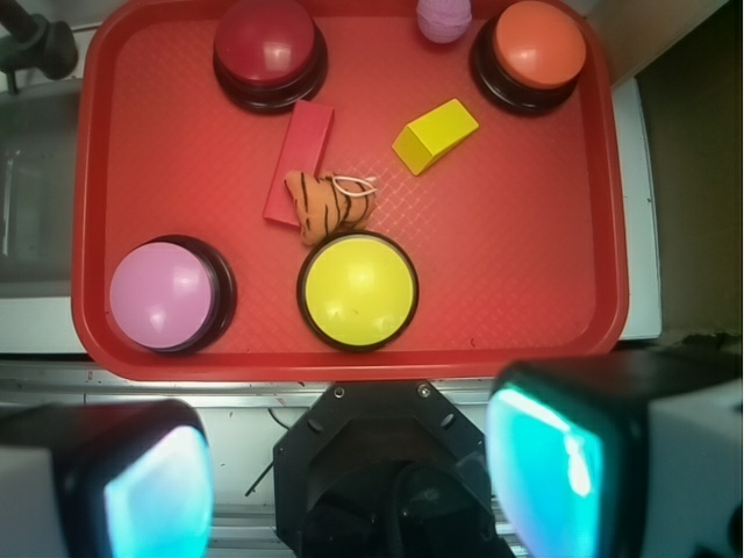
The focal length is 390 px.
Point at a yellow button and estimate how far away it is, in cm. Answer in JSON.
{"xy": [357, 290], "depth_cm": 25.1}
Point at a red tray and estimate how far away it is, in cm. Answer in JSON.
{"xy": [105, 173], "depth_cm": 28.7}
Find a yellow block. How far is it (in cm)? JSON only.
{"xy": [435, 135], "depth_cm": 27.1}
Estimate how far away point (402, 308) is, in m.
0.256
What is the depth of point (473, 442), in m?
0.255
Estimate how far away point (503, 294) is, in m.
0.290
